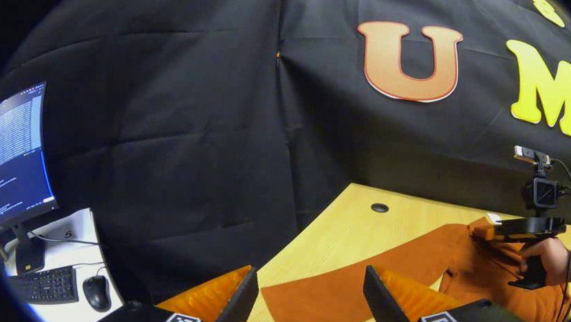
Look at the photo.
**How far do you reckon the surface at 128,129 is from the surface at 298,81?**
I get 0.546 m.

**How far do you reckon the surface at 226,218 is from the surface at 358,227?**
I get 0.411 m.

**How far do you reckon the surface at 199,73 is from the surface at 290,175?**
I get 0.481 m.

